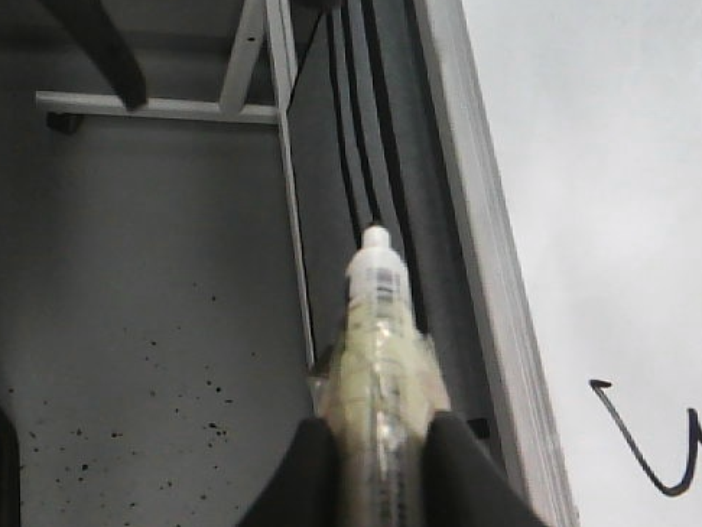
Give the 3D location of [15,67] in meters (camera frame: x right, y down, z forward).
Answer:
(-0.543, -0.318, 1.190)

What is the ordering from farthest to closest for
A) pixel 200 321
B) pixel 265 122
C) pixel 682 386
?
pixel 265 122
pixel 200 321
pixel 682 386

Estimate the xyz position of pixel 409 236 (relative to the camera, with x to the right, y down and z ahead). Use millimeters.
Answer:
(40, -19, 484)

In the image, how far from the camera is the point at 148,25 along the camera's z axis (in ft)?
3.745

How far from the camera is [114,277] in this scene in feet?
3.670

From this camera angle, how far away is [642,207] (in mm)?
293

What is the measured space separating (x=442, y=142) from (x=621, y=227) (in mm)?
111

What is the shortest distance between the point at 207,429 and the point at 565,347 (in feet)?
2.829

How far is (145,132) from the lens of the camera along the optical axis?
121.8 cm

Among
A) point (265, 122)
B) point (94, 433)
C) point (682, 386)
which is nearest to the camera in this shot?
point (682, 386)

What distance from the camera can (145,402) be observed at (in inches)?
41.97

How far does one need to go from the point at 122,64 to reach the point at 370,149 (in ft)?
1.308

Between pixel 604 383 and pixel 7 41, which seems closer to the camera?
pixel 604 383

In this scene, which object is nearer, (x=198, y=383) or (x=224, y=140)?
(x=198, y=383)

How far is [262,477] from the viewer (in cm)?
108.1

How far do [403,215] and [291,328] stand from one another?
709 millimetres

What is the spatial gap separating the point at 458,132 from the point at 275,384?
0.841 m

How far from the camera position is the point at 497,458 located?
401 mm

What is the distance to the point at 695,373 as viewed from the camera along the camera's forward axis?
0.269 metres

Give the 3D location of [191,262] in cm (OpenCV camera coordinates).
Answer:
(-25.9, -0.2, 116.3)

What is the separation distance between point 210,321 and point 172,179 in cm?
25.2

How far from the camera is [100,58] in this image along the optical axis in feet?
0.461
